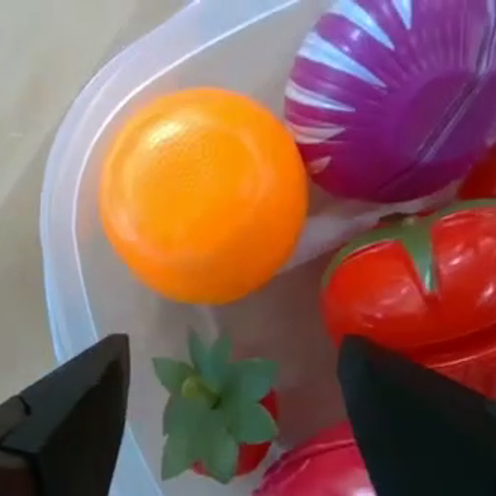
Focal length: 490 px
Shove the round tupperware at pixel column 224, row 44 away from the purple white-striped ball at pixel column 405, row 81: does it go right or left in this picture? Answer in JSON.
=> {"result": "left"}
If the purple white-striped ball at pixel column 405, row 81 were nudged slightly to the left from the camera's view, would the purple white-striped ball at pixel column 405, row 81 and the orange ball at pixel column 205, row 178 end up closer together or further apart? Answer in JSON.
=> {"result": "closer together"}
